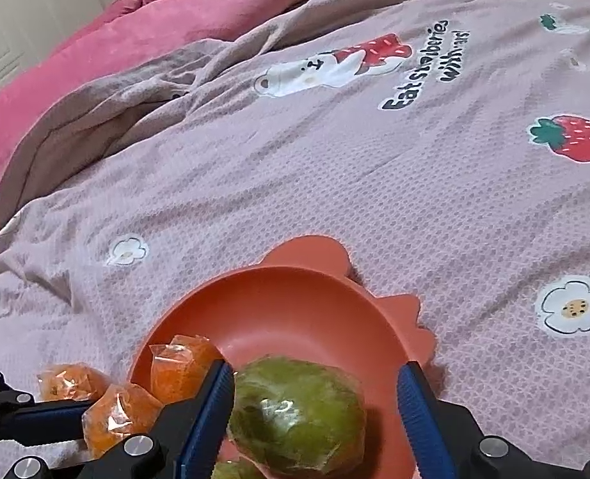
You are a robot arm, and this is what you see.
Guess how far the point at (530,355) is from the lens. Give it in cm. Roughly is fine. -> roughly 13 centimeters
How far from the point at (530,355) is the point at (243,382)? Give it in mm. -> roughly 113 millimeters
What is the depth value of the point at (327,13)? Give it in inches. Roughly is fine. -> roughly 20 inches
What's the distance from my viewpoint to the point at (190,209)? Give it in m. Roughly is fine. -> roughly 0.26 meters
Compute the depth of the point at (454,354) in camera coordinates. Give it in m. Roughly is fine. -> roughly 0.14 meters
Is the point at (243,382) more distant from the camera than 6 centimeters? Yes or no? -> yes
